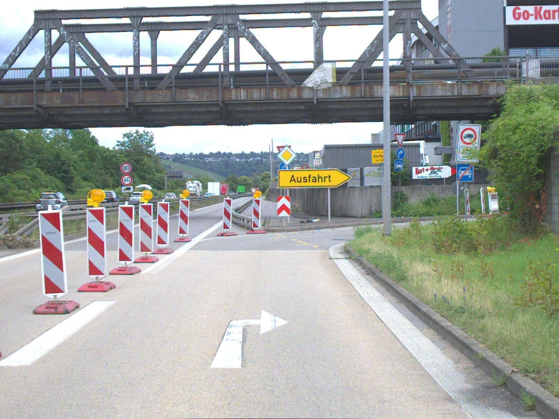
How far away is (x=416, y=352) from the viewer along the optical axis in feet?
38.0

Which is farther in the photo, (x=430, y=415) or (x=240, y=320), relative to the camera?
(x=240, y=320)

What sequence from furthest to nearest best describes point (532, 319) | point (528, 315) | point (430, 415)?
point (528, 315) > point (532, 319) > point (430, 415)

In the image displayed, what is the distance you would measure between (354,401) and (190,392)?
1254 mm

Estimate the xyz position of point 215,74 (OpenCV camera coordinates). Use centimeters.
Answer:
(-368, -771, 6876)

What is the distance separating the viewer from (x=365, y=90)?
6278 centimetres

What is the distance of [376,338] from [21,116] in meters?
56.8

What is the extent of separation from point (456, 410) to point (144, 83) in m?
62.6

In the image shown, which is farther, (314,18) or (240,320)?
(314,18)

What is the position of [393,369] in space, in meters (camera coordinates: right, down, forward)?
(0.99, 1.38, 10.45)

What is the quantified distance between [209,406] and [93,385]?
1314 millimetres

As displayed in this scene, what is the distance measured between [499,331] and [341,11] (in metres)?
55.5

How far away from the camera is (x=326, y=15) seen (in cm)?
6533

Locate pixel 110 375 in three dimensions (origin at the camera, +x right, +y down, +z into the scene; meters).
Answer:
(-1.41, 1.37, 9.95)

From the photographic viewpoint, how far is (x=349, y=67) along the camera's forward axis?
206 feet

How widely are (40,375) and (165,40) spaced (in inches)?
2480

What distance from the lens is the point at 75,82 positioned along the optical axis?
229ft

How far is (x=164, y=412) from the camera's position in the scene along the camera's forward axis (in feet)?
27.0

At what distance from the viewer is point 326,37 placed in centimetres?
6533

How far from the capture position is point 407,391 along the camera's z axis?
30.4 feet

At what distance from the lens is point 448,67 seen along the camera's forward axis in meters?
67.6

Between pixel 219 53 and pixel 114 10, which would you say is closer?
pixel 114 10

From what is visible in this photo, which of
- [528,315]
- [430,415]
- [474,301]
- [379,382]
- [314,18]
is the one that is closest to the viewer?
[430,415]
